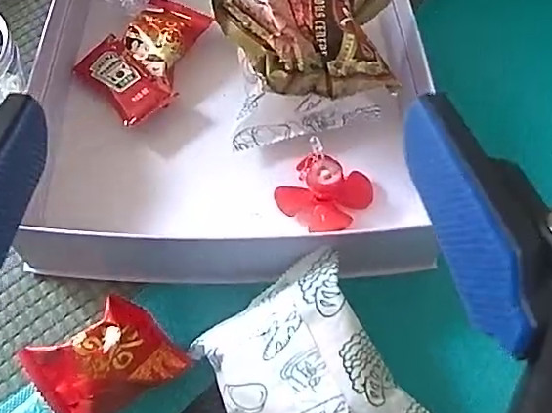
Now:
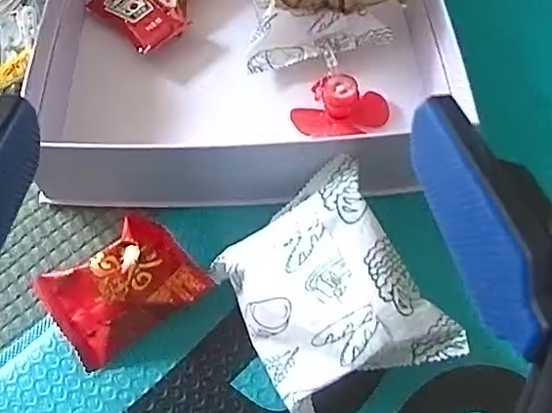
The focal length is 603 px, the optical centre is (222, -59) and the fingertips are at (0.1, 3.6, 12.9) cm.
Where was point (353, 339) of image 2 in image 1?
out of view
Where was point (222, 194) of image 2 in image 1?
[203, 273]
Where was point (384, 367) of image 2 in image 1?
out of view
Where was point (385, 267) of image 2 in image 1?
[359, 359]
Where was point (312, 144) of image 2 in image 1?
[293, 238]
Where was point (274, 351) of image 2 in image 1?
out of view
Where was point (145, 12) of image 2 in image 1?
[131, 81]
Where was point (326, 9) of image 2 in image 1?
[314, 93]
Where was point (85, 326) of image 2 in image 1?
[68, 398]
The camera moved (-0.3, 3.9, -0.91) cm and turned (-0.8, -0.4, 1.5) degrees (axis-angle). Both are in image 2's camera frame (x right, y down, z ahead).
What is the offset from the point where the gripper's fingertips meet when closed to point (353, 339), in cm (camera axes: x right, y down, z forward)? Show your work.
In image 1: out of view, so can't triangulate
Depth ≈ 20.1 cm
Right of the camera ≈ 5.3 cm
Down from the camera ≈ 16.1 cm
From the fingertips = (right, down, depth) - fingertips = (5.3, 16.1, 20.1) - (0.1, 3.6, 12.9) = (5.2, 12.5, 7.2) cm
Between the fingers? no
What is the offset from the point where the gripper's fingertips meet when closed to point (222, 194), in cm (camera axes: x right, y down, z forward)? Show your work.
In image 1: (203, 273)
Lens distortion: too large to triangulate
Depth ≈ 28.5 cm
Right of the camera ≈ 0.0 cm
Down from the camera ≈ 12.8 cm
From the fingertips = (right, down, depth) - fingertips = (0.0, 12.8, 28.5) - (0.1, 3.6, 12.9) = (-0.1, 9.2, 15.6) cm
Between the fingers? no
